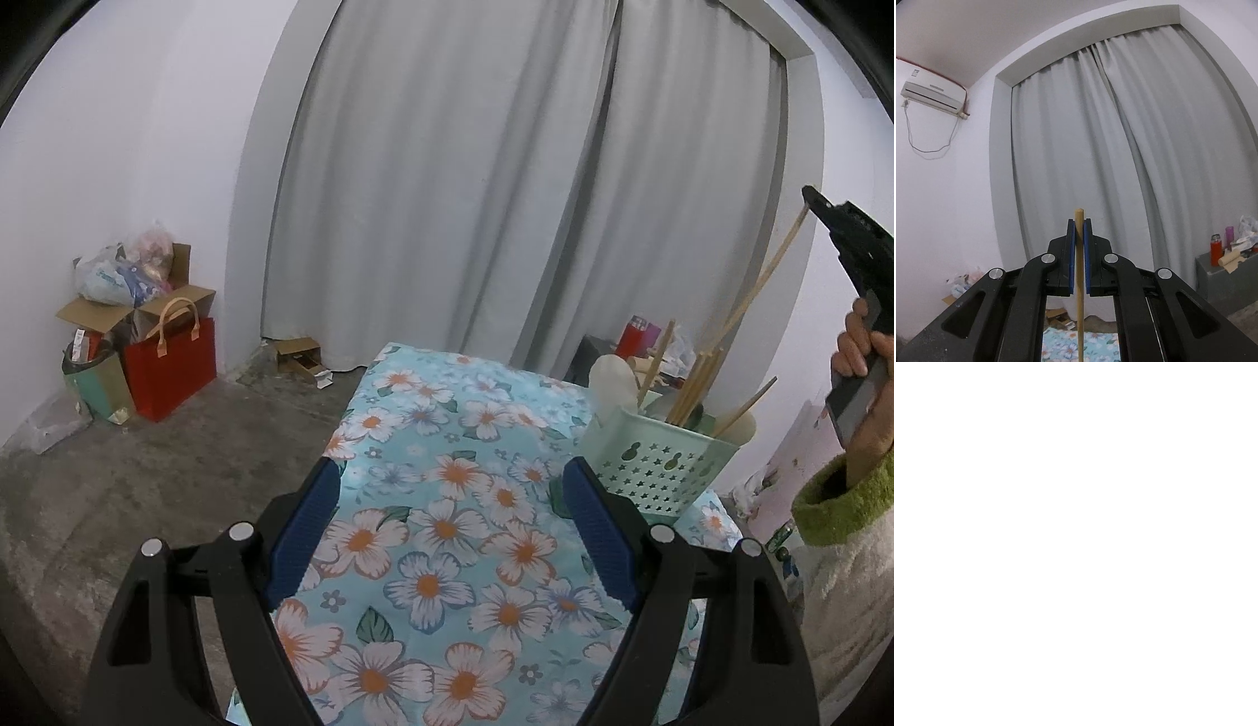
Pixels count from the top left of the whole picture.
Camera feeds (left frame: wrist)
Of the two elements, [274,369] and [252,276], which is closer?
[252,276]

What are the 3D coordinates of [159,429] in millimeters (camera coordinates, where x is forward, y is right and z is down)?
(795, -915, 169)

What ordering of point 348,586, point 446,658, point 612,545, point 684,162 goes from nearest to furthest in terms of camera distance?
point 612,545 < point 446,658 < point 348,586 < point 684,162

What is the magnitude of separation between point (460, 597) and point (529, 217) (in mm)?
1073

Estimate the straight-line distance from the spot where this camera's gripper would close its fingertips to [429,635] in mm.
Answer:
158

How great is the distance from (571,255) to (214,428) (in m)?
1.31

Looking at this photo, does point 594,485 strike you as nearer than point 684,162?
Yes

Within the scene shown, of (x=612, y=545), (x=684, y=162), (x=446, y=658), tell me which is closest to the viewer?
(x=612, y=545)

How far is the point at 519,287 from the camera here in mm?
1118

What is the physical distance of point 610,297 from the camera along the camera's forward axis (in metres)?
1.20

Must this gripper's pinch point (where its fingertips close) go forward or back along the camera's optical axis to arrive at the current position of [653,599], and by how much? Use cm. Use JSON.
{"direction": "back", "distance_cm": 8.1}

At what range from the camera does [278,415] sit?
1.06 metres

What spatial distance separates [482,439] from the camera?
0.40 m

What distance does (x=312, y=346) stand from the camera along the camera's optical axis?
1326 millimetres

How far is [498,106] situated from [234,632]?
1.30 m

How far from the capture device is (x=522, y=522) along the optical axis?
0.978 ft

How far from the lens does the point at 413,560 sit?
9.47 inches

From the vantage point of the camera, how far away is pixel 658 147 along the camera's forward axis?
2.940 feet

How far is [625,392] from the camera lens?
27.6cm

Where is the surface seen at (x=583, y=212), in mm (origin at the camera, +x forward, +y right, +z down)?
(1011, 461, -556)

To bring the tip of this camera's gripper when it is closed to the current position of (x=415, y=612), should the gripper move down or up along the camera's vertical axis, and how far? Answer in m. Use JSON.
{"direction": "down", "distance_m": 0.133}

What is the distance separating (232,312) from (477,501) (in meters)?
1.17

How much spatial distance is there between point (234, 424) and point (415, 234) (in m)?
0.88

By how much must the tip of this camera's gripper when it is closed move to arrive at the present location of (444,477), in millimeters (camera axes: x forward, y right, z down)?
(198, -2, 64)

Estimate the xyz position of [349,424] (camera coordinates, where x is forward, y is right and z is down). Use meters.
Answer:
(0.384, -0.113, 0.056)

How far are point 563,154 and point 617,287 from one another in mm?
545
